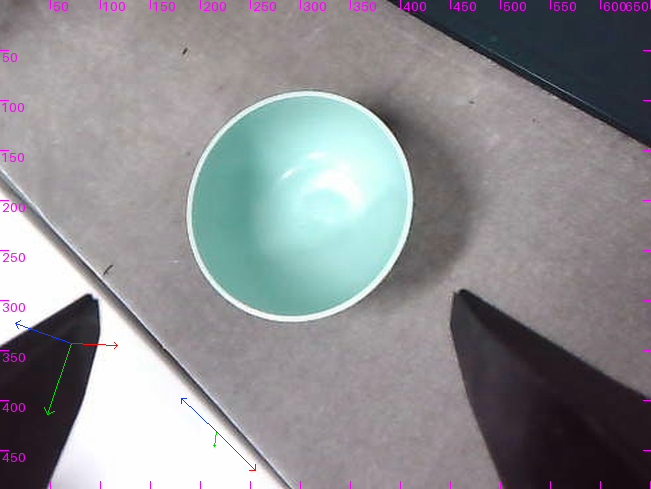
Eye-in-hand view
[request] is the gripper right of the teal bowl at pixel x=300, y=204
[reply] No
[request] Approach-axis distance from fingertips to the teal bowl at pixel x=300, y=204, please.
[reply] 8.7 in
